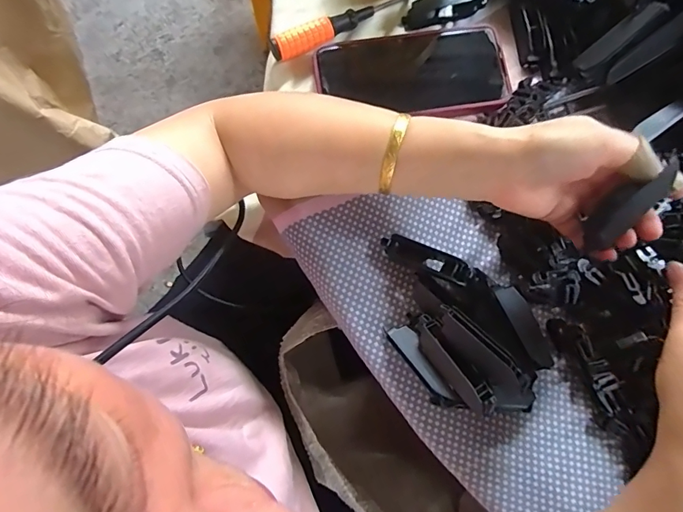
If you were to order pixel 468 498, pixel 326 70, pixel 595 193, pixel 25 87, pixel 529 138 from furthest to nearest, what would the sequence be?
pixel 25 87, pixel 468 498, pixel 326 70, pixel 595 193, pixel 529 138

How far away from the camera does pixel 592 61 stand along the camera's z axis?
0.354 meters

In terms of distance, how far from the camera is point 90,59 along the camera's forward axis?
4.417ft

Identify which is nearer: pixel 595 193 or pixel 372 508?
pixel 595 193

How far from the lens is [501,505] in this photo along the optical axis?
0.308 m

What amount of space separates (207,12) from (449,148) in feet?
4.695

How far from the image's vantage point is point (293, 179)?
313 millimetres

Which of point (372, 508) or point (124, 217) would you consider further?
point (372, 508)

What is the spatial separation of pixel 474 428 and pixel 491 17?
35.4cm

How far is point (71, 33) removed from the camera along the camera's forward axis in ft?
3.381

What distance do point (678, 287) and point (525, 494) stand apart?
0.178 metres

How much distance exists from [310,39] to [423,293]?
235 mm

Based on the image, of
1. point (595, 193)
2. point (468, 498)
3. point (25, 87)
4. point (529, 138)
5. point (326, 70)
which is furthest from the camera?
point (25, 87)

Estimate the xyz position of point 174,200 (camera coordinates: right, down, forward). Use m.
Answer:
(-0.109, -0.036, 0.277)

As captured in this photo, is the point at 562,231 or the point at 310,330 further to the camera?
the point at 310,330

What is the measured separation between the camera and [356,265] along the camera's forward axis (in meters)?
0.340

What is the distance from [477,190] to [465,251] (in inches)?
2.84

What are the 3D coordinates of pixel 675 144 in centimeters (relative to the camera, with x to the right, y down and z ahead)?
(26.1, -8.7, 33.1)

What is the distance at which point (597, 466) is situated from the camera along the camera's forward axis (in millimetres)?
313

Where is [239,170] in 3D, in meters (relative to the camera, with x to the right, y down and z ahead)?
(-0.076, -0.064, 0.316)

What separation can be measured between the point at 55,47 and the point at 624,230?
1.253 metres

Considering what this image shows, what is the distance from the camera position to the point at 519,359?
0.961 feet

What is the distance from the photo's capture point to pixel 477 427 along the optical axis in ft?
1.045
